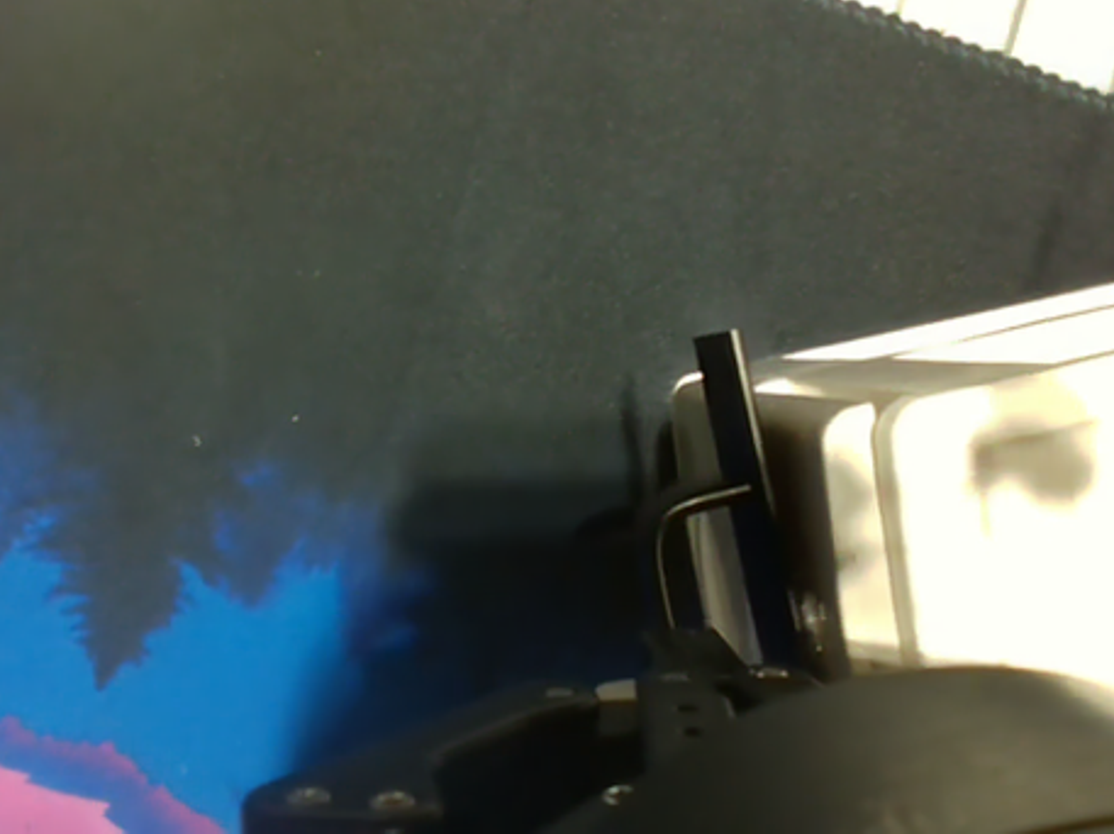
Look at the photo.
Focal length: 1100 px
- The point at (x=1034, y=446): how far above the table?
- 19.6 centimetres
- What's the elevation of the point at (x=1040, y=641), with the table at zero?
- 19.5 centimetres
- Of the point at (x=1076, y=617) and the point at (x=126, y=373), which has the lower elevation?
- the point at (x=126, y=373)
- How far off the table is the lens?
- 40.0 centimetres
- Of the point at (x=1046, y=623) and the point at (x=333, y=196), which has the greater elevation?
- the point at (x=1046, y=623)
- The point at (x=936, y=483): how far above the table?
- 19.5 centimetres
